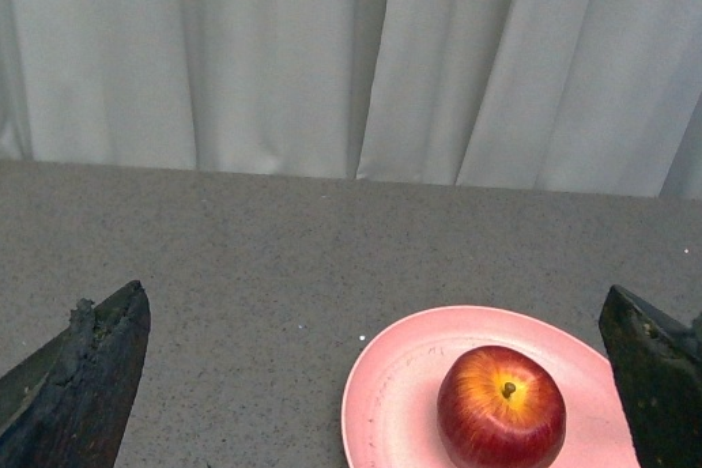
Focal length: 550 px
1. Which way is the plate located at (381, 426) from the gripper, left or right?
Right.
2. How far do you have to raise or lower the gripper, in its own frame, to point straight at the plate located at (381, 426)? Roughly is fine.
Down by 27 cm.
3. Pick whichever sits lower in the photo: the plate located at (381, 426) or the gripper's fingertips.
The plate located at (381, 426).
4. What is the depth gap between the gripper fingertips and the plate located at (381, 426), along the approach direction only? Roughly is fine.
18 cm.
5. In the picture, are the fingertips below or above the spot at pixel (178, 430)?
Above.
